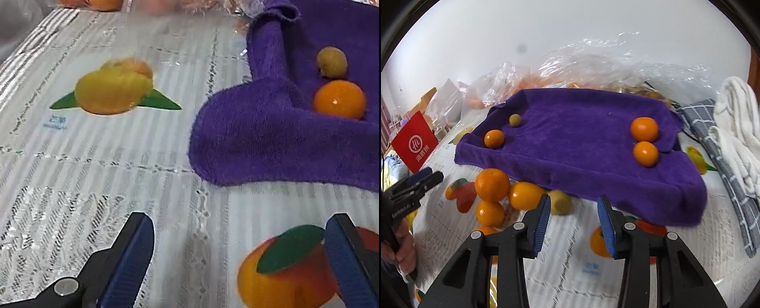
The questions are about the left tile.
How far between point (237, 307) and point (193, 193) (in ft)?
0.208

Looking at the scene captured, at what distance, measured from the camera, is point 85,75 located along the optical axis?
24.2cm

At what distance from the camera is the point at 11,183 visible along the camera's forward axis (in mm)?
174

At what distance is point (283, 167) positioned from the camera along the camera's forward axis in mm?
174

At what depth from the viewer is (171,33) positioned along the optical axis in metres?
0.288

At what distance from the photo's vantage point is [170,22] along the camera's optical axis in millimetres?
303

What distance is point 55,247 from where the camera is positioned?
0.150m

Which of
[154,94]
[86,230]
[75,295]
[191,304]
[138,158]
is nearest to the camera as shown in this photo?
[75,295]

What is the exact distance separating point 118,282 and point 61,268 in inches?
2.83

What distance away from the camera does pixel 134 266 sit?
9.9 centimetres

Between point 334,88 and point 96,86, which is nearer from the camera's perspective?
point 334,88

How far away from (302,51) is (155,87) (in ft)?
0.431

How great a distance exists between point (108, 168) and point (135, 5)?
19.5cm

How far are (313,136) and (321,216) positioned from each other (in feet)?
0.137

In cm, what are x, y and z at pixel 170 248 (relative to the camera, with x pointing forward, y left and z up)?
(15.3, 1.0, -4.3)

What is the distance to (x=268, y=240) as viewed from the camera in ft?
0.510

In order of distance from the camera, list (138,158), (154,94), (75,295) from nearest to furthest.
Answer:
(75,295) → (138,158) → (154,94)

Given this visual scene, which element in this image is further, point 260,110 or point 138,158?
point 138,158

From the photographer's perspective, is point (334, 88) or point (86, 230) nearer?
point (86, 230)

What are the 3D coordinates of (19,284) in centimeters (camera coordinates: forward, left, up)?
(13.4, 8.0, -6.0)

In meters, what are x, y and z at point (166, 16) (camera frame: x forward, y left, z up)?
(0.310, 0.025, 0.132)

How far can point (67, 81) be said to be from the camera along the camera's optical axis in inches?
9.34

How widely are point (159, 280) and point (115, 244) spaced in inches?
1.99
